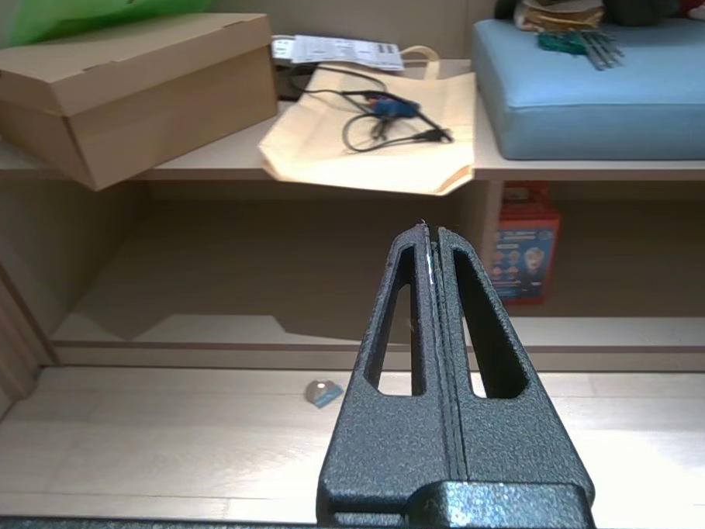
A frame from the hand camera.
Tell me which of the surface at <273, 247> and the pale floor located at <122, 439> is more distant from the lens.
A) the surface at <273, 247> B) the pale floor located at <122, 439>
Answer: A
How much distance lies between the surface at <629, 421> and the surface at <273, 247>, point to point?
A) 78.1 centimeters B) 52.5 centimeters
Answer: A
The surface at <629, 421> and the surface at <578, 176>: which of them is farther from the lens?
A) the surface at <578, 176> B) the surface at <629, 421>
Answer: B
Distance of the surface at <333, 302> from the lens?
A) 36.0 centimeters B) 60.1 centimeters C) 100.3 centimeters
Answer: C
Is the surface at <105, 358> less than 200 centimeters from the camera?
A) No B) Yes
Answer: B
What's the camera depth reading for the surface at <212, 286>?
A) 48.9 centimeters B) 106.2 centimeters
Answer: B
